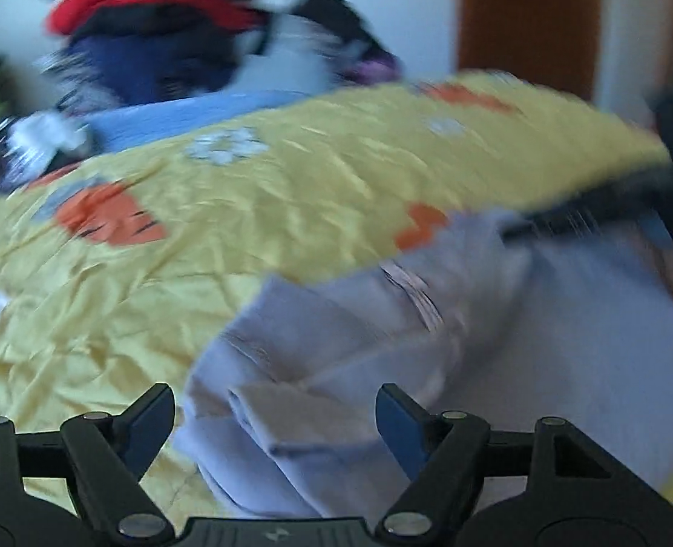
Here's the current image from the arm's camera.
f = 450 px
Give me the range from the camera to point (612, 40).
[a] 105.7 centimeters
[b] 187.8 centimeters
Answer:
[b] 187.8 centimeters
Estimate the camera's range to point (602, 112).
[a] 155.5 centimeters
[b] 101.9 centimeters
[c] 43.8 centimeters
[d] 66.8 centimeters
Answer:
[d] 66.8 centimeters
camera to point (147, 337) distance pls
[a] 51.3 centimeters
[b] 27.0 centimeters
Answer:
[b] 27.0 centimeters
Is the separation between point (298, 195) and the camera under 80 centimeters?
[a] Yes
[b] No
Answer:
[a] Yes
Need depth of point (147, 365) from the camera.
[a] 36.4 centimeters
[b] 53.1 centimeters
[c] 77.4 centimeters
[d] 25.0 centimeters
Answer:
[d] 25.0 centimeters
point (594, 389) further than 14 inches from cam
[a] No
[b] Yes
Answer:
[a] No
